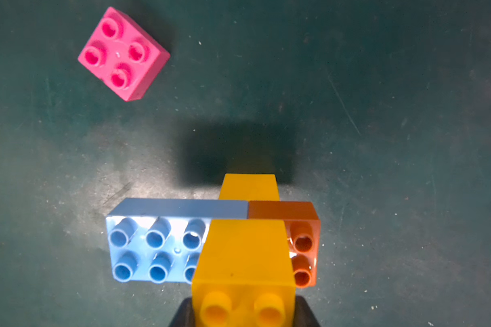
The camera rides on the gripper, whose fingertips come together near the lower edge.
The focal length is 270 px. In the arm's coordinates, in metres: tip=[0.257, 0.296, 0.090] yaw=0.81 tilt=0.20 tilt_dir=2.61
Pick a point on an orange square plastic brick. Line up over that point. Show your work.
Orange square plastic brick: at (303, 245)
Spot straight below the gripper: (237, 315)
Error right in the picture ≈ 0.026 m
Error up in the picture ≈ 0.011 m
Picture right, in the arm's axes = (cos(yaw), sin(yaw)) = (cos(0.81), sin(0.81)) = (0.689, 0.724)
Picture up, in the arm's axes = (-sin(yaw), cos(yaw)) = (-0.724, 0.689)
Move = error right * picture right + error up * picture up = 0.026 * (0.689, 0.724) + 0.011 * (-0.724, 0.689) = (0.010, 0.026) m
Target = tip + move = (0.257, 0.296) + (0.010, 0.026) = (0.267, 0.322) m
Length of the move = sqrt(0.010^2 + 0.026^2) = 0.028 m
Lined up before moving (within 0.02 m)? 0.028 >= 0.02, so no
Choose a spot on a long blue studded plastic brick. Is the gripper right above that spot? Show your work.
Long blue studded plastic brick: at (153, 249)
Spot straight below the gripper: (237, 315)
Error right in the picture ≈ -0.037 m
Error up in the picture ≈ 0.009 m
Picture right, in the arm's axes = (cos(yaw), sin(yaw)) = (cos(0.81), sin(0.81)) = (0.689, 0.724)
Picture up, in the arm's axes = (-sin(yaw), cos(yaw)) = (-0.724, 0.689)
Move = error right * picture right + error up * picture up = -0.037 * (0.689, 0.724) + 0.009 * (-0.724, 0.689) = (-0.032, -0.021) m
Target = tip + move = (0.257, 0.296) + (-0.032, -0.021) = (0.225, 0.275) m
Length of the move = sqrt((-0.032)^2 + (-0.021)^2) = 0.038 m
Lined up (within 0.02 m)? 0.038 >= 0.02, so no
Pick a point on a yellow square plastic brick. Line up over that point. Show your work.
Yellow square plastic brick: at (245, 325)
Spot straight below the gripper: (237, 315)
Error right in the picture ≈ 0.002 m
Error up in the picture ≈ 0.011 m (measured parallel to the ground, though from here the point appears below the landing spot)
Picture right, in the arm's axes = (cos(yaw), sin(yaw)) = (cos(0.81), sin(0.81)) = (0.689, 0.724)
Picture up, in the arm's axes = (-sin(yaw), cos(yaw)) = (-0.724, 0.689)
Move = error right * picture right + error up * picture up = 0.002 * (0.689, 0.724) + 0.011 * (-0.724, 0.689) = (-0.007, 0.009) m
Target = tip + move = (0.257, 0.296) + (-0.007, 0.009) = (0.250, 0.305) m
Length of the move = sqrt((-0.007)^2 + 0.009^2) = 0.011 m
Lined up before moving (within 0.02 m)? 0.011 < 0.02, so yes
